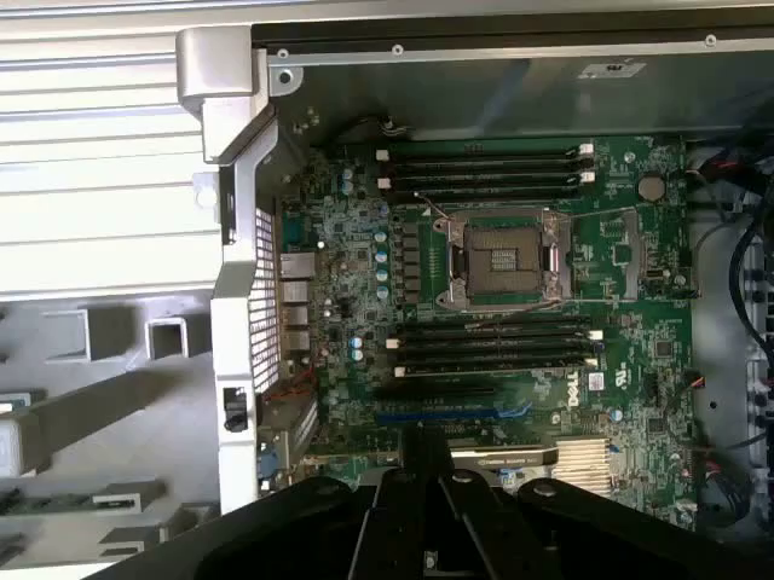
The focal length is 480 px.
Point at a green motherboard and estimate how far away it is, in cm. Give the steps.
Pixel: (501, 293)
Endpoints: (309, 338), (691, 331)
Apparent span = √((691 − 309)² + (338 − 331)²) = 382 px
True span ≈ 29.4 cm
Depth = focal length × true span ÷ apparent span = 480 × 29.4 ÷ 382 = 36.9 cm
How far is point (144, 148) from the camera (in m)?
0.37
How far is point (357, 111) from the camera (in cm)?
29.6
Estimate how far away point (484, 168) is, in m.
0.36
